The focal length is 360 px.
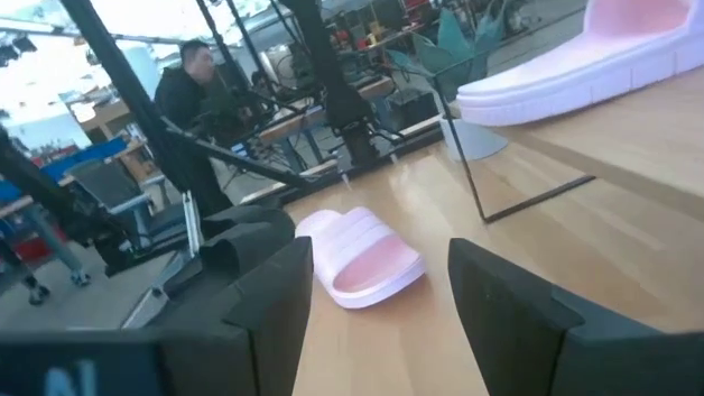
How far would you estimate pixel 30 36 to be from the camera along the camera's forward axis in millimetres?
3087

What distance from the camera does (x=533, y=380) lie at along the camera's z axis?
66 millimetres

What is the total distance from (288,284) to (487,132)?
56.1 cm

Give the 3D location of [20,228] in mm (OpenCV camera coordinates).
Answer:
(-2291, 210, 2463)

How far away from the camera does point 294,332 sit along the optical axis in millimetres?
82

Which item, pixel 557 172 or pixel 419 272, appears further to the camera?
pixel 557 172

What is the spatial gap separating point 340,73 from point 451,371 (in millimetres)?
529

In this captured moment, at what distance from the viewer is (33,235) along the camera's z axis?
250.6cm

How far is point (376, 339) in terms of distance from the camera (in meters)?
0.342

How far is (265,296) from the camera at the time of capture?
6.7 cm

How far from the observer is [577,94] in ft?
0.727

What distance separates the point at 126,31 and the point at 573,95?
12.390 feet

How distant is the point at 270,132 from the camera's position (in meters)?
1.576

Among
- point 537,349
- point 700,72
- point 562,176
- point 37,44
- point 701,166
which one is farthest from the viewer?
point 37,44

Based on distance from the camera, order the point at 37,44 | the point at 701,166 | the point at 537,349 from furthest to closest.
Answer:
the point at 37,44, the point at 701,166, the point at 537,349

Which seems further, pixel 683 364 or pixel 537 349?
pixel 537 349

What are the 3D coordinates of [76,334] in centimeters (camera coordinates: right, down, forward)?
(-2.6, 1.3, 3.4)

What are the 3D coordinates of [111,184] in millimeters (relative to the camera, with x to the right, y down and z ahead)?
(-1297, -73, 1923)

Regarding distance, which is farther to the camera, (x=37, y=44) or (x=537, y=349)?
(x=37, y=44)

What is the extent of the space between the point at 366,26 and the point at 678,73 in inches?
126.95

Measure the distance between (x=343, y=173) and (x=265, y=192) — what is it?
0.644 ft

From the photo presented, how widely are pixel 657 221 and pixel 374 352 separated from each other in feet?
0.918

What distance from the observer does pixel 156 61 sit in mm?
3156
